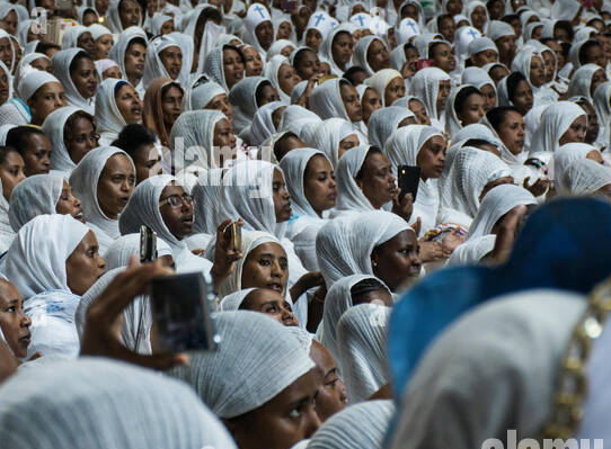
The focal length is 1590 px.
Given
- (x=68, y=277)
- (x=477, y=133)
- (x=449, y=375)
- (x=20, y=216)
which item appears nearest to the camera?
(x=449, y=375)

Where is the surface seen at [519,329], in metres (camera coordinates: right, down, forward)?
(0.15, 0.07, 1.11)

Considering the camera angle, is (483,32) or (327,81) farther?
(483,32)

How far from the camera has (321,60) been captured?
39.2 feet

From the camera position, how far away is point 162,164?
795 centimetres

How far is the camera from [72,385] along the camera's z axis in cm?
121

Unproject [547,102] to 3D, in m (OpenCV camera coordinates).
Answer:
(1.56, -0.79, 10.36)

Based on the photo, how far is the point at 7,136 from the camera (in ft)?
23.5

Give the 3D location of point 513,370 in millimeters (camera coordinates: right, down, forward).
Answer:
(141, 100, 1089)

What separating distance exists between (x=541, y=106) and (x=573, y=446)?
894 centimetres

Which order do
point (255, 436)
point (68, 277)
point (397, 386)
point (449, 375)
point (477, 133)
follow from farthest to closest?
1. point (477, 133)
2. point (68, 277)
3. point (255, 436)
4. point (397, 386)
5. point (449, 375)

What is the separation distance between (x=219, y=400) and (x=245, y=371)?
71mm

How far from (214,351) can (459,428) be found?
190 centimetres

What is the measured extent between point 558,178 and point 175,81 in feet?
9.50

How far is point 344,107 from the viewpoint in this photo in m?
9.66

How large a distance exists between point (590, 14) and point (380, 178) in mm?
8613

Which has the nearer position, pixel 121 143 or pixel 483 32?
pixel 121 143

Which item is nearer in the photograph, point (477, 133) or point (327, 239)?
point (327, 239)

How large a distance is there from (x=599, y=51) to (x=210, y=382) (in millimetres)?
9958

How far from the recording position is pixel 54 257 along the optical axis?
17.4ft

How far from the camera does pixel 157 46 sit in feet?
36.5

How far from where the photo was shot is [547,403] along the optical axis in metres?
1.09

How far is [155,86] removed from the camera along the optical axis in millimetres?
8908
